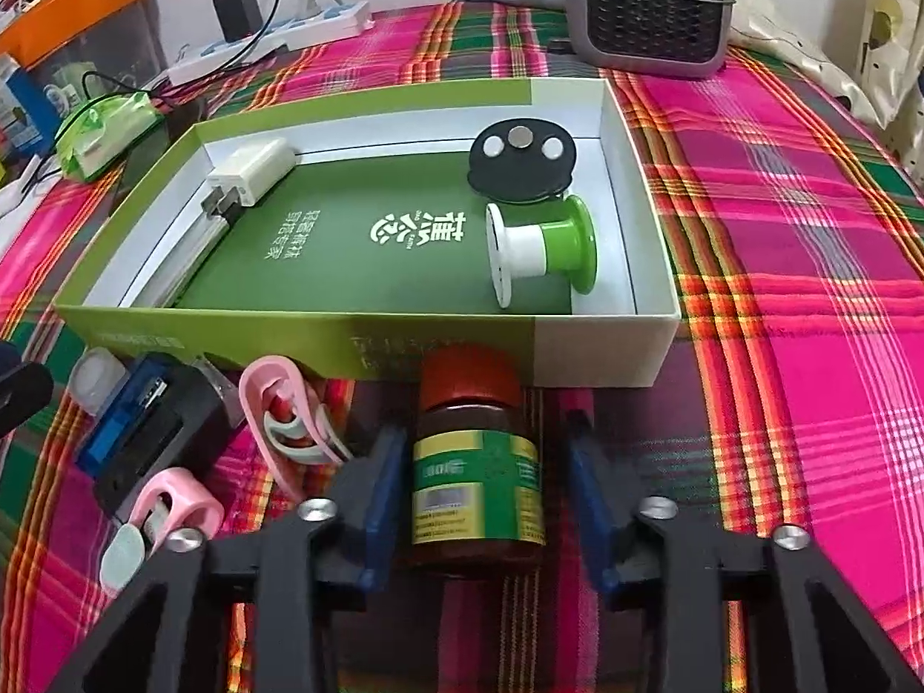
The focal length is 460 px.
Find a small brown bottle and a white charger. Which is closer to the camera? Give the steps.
Small brown bottle: pixel (478, 477), depth ≈ 9.1 cm
White charger: pixel (252, 170), depth ≈ 19.8 cm
Depths: 9.1 < 19.8
Closer: small brown bottle
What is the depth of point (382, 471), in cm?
9.0
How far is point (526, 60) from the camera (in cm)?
29.1
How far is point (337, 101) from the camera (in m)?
0.21
